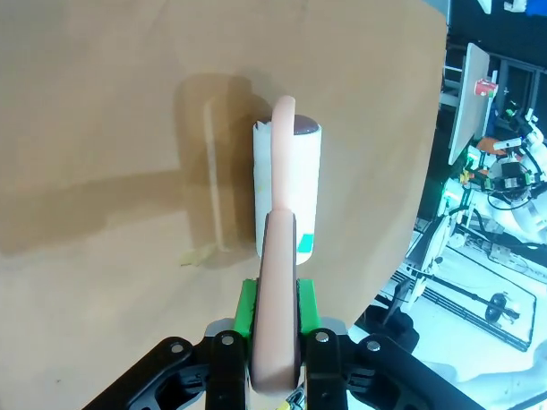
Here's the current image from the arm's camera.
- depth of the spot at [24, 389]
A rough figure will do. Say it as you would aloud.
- Twelve centimetres
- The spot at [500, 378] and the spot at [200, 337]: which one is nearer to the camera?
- The spot at [200, 337]
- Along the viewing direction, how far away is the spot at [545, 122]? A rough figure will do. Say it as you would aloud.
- Three hundred three centimetres
